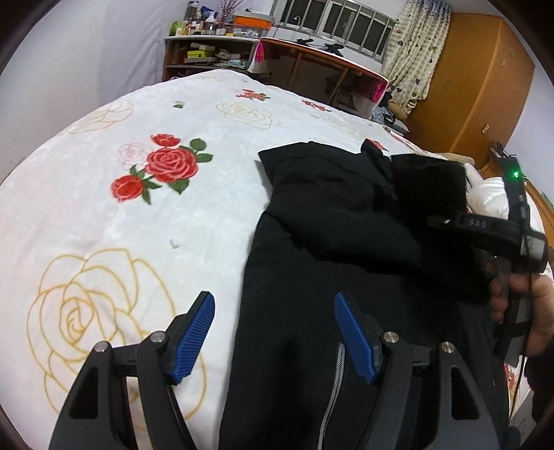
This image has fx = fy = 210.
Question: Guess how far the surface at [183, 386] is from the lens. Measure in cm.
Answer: 12.8 cm

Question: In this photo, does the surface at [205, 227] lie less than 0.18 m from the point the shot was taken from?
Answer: no

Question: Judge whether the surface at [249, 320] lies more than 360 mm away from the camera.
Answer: no

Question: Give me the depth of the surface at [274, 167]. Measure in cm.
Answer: 29.8 cm

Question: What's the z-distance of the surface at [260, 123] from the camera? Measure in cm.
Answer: 48.2 cm

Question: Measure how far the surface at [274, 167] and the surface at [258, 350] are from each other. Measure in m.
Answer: 0.243 m

